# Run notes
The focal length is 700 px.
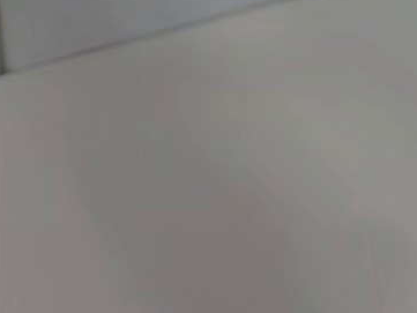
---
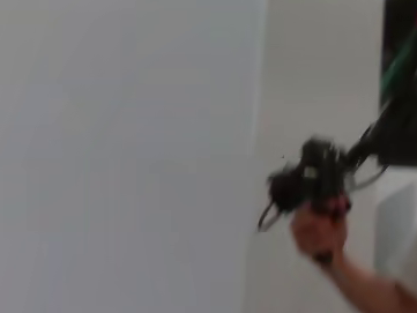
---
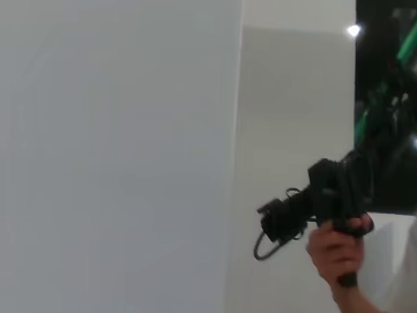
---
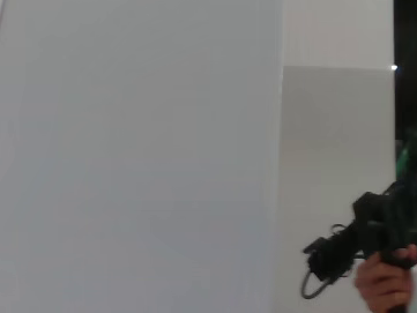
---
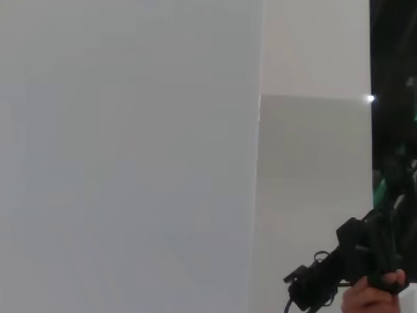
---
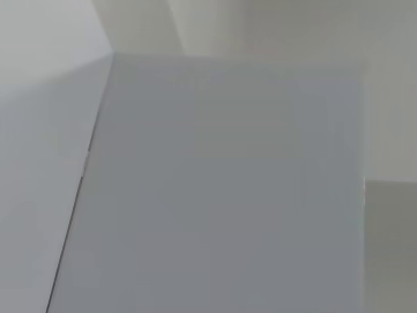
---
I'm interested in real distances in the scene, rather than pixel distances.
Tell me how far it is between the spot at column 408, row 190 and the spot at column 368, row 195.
Roughly 119 millimetres in a straight line.
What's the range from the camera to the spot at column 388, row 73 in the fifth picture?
It's 5642 millimetres away.
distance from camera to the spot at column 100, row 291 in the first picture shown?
The camera is 435 millimetres from the spot at column 100, row 291 in the first picture shown.
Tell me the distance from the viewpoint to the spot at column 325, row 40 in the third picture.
About 2130 millimetres.
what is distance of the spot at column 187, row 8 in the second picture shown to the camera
Maybe 933 millimetres.
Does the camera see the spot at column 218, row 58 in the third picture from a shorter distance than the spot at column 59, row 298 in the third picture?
nope
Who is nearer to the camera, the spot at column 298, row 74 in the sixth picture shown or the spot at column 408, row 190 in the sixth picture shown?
Going with the spot at column 298, row 74 in the sixth picture shown.
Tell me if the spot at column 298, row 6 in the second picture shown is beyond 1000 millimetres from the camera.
yep
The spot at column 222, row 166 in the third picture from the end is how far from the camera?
Looks like 898 millimetres.
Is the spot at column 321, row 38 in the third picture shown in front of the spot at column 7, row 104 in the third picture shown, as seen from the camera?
nope
